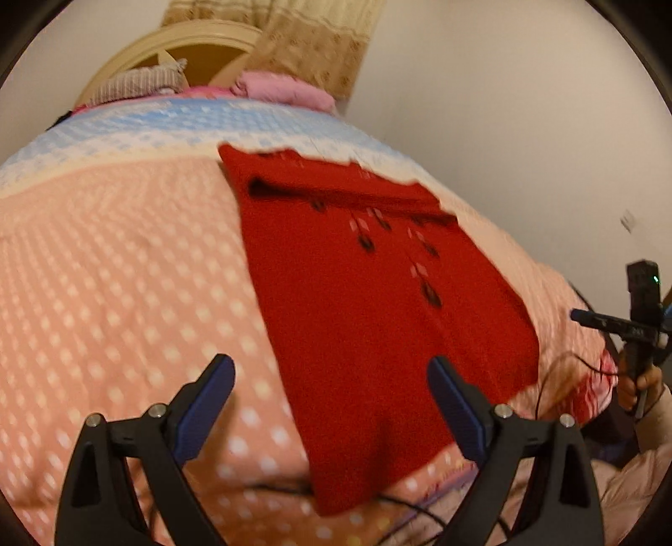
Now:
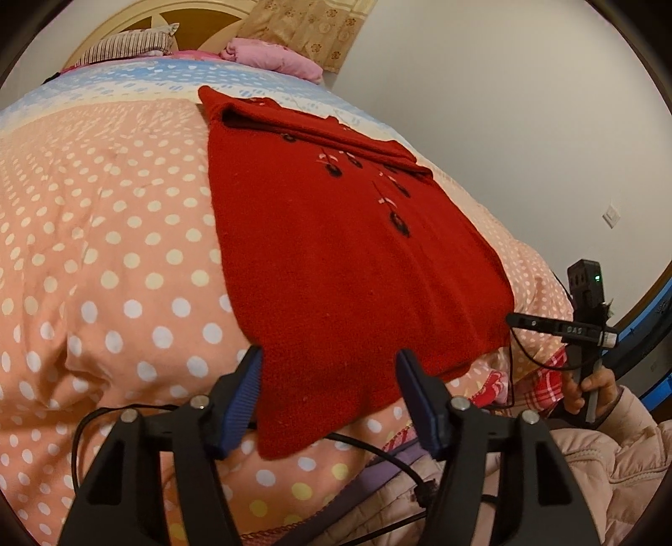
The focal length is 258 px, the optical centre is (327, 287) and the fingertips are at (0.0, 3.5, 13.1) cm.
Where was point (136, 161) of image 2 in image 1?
[170, 248]
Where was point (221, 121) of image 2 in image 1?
[249, 194]
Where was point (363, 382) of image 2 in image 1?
[403, 453]
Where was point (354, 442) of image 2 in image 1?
[394, 499]
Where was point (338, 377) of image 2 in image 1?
[381, 456]
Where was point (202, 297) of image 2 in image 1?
[266, 405]
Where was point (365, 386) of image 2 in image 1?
[404, 456]
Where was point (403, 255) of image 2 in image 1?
[436, 332]
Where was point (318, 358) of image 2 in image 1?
[365, 441]
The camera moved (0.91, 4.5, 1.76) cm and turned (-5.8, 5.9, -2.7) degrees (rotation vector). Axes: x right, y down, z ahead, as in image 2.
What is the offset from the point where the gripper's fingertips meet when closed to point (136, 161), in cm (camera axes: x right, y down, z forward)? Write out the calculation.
Same point in image 1: (170, 248)
Lens distortion: too large to triangulate
Depth by eye ~ 14.6 cm
Right of the camera ~ -15.3 cm
Down from the camera ~ -10.1 cm
From the fingertips = (right, down, depth) - fingertips = (-15.3, -10.1, 14.6) - (0.0, 3.5, 13.1) = (-15.3, -13.6, 1.5) cm
Between the fingers? no
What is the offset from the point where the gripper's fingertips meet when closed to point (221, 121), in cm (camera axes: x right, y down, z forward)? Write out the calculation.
Same point in image 1: (249, 194)
Lens distortion: too large to triangulate
Depth by eye ~ 21.0 cm
Right of the camera ~ -10.9 cm
Down from the camera ~ -17.2 cm
From the fingertips = (right, down, depth) - fingertips = (-10.9, -17.2, 21.0) - (0.0, 3.5, 13.1) = (-10.9, -20.7, 7.9) cm
Between the fingers? no
